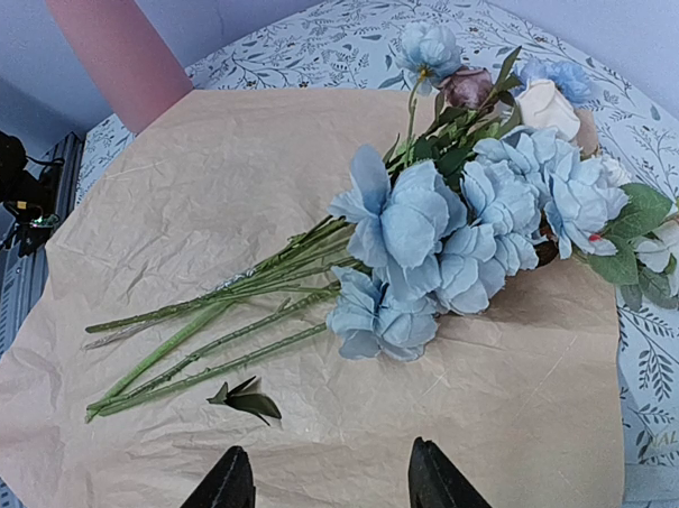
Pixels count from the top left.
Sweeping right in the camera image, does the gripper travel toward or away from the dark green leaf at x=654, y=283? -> Toward.
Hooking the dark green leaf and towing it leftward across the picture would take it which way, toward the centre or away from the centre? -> Toward the centre.
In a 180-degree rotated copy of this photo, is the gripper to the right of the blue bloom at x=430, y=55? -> Yes.
